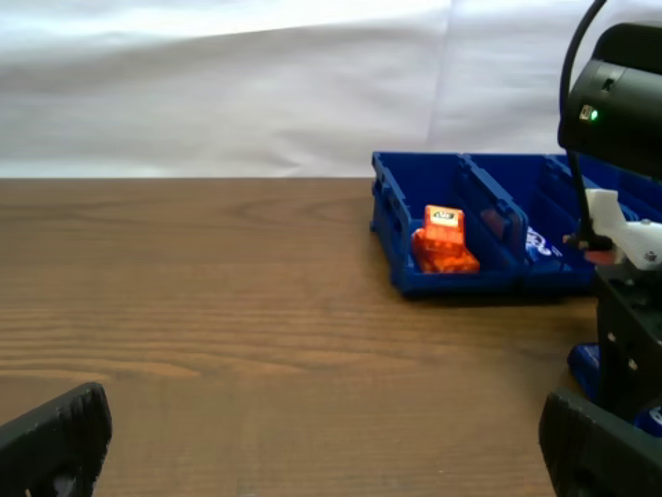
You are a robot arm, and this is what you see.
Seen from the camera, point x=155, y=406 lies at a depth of 284 millimeters.
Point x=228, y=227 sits 488 millimeters from the camera.
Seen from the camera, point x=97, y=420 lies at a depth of 94 millimeters.
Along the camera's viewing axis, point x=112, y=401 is 286 millimeters out.
